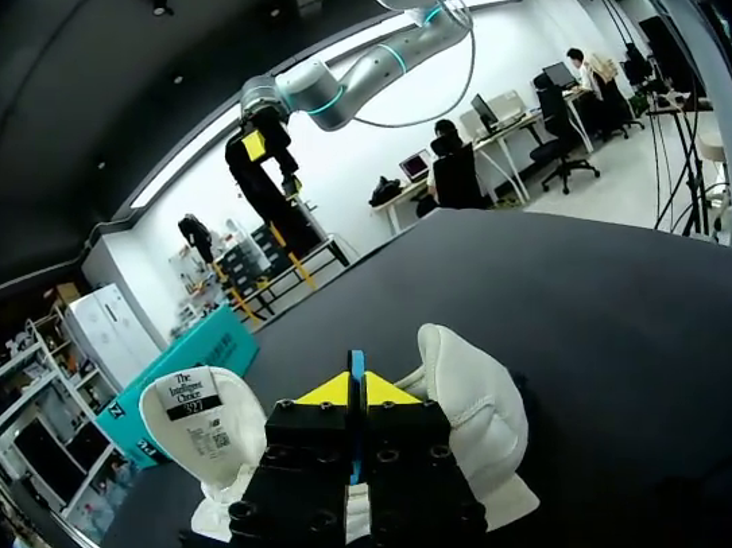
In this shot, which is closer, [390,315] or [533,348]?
[533,348]

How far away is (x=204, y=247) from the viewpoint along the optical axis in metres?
2.404

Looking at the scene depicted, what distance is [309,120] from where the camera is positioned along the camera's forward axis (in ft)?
9.403

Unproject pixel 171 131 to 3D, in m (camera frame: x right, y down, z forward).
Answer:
(-2.265, -1.659, 2.448)

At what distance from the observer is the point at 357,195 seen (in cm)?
308.1

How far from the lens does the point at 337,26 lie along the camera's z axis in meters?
2.330

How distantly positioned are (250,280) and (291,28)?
9.684 feet

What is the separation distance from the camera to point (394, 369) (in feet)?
1.053

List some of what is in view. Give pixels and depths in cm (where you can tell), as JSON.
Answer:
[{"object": "shoe", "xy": [476, 422], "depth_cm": 9.7}, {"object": "insole", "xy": [357, 369]}, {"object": "tongue", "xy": [206, 427], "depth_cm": 13.8}]

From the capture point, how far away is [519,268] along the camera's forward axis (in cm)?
33.8

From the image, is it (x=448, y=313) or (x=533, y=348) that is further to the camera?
(x=448, y=313)

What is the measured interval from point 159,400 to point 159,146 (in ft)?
12.038

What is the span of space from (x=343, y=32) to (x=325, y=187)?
1.899 metres

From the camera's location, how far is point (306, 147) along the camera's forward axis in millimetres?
2931

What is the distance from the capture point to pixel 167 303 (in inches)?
122.37

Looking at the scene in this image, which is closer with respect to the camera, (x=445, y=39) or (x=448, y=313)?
(x=448, y=313)

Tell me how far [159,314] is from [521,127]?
4.824 m

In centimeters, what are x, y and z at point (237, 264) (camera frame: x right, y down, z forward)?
(-134.2, -9.3, 277.9)
